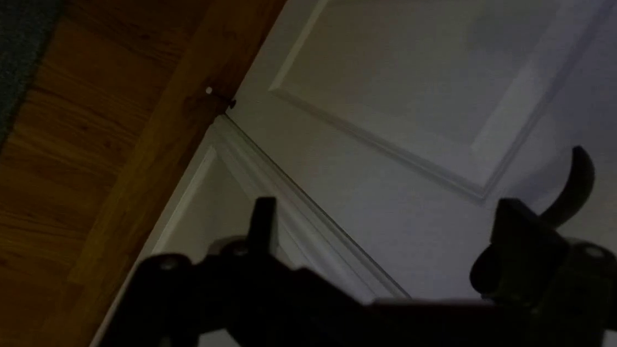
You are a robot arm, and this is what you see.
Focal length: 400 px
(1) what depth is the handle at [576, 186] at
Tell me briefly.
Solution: Estimated at 25.2 centimetres.
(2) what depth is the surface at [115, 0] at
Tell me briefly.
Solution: Estimated at 94.1 centimetres.
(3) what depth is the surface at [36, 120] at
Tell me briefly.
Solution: Estimated at 96.1 centimetres.
